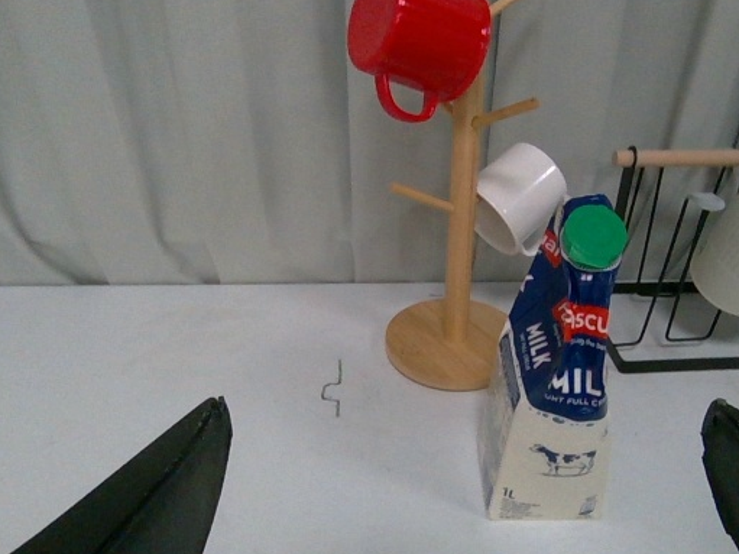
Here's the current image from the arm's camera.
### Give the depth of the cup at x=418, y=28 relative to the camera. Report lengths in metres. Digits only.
0.334

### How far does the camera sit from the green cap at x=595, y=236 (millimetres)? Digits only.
272

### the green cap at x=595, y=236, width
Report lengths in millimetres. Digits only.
29

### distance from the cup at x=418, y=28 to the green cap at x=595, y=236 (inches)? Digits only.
6.4

